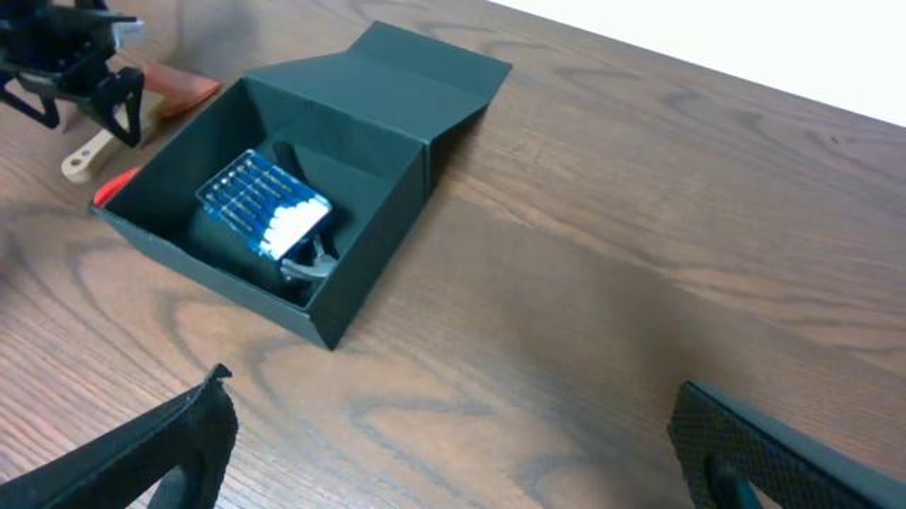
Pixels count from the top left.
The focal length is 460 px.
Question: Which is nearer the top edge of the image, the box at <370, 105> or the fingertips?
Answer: The box at <370, 105>.

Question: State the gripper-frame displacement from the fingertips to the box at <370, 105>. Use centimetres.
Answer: 7.8 centimeters to the left, then 1.7 centimeters up, then 38.7 centimeters forward.

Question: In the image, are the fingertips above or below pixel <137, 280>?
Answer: Below.

